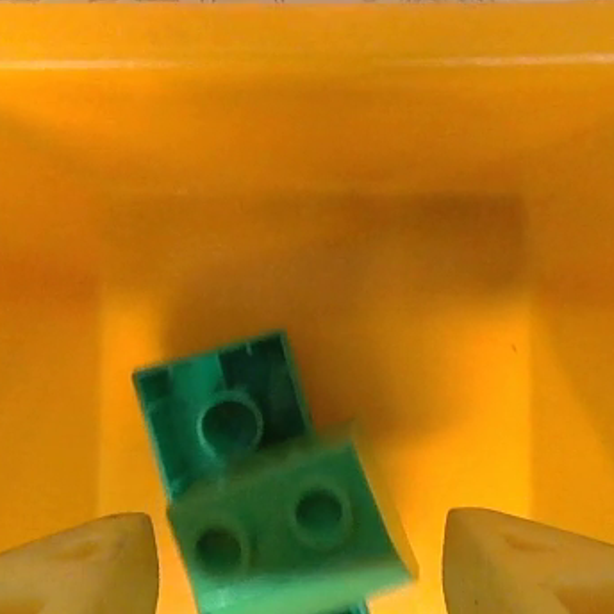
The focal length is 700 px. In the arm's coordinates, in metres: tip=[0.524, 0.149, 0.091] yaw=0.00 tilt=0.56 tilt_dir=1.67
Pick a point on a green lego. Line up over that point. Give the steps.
Green lego: at (284, 538)
Where the gripper would land: (305, 523)
Error right in the picture ≈ -0.003 m
Error up in the picture ≈ -0.002 m
Picture right, in the arm's axes = (cos(yaw), sin(yaw)) = (cos(0.00), sin(0.00)) = (1.000, 0.000)
Picture up, in the arm's axes = (-sin(yaw), cos(yaw)) = (0.000, 1.000)
Move = error right × picture right + error up × picture up = -0.003 × (1.000, 0.000) + (-0.002) × (0.000, 1.000) = (-0.003, -0.002) m
New position = tip + move = (0.524, 0.149) + (-0.003, -0.002) = (0.521, 0.147) m
Length of the move = √((-0.003)² + (-0.002)²) = 0.004 m
Lined up before moving (within 0.02 m)? 0.004 < 0.02, so yes
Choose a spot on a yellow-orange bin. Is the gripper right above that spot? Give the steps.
Yellow-orange bin: at (507, 216)
Where the gripper would land: (305, 523)
Error right in the picture ≈ 0.045 m
Error up in the picture ≈ 0.056 m
Picture right, in the arm's axes = (cos(yaw), sin(yaw)) = (cos(0.00), sin(0.00)) = (1.000, 0.000)
Picture up, in the arm's axes = (-sin(yaw), cos(yaw)) = (0.000, 1.000)
Move = error right × picture right + error up × picture up = 0.045 × (1.000, 0.000) + 0.056 × (0.000, 1.000) = (0.045, 0.056) m
New position = tip + move = (0.524, 0.149) + (0.045, 0.056) = (0.569, 0.205) m
Length of the move = √(0.045² + 0.056²) = 0.072 m
Lined up (within 0.02 m)? 0.072 ≥ 0.02, so no
